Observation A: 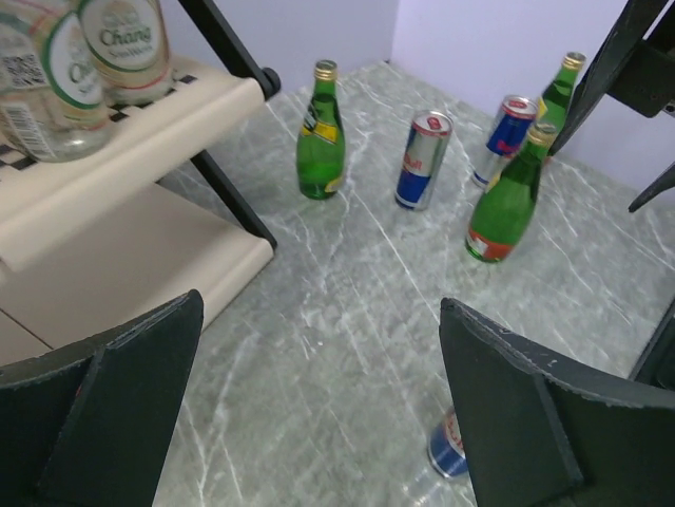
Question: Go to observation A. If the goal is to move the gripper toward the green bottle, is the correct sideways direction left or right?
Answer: right

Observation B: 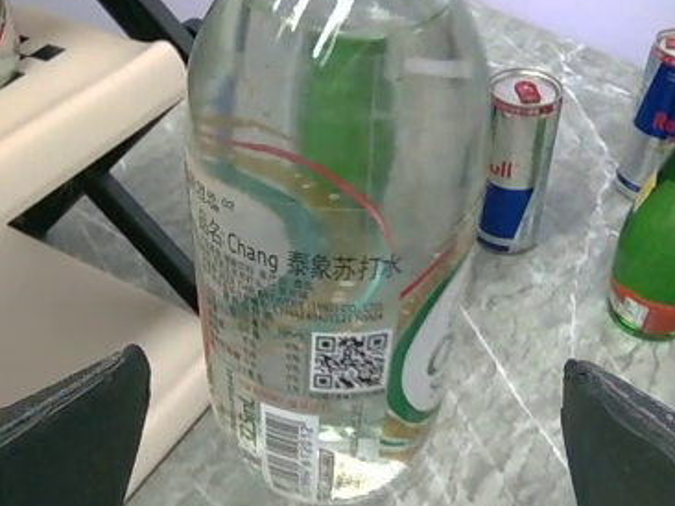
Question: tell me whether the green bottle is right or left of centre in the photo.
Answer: right

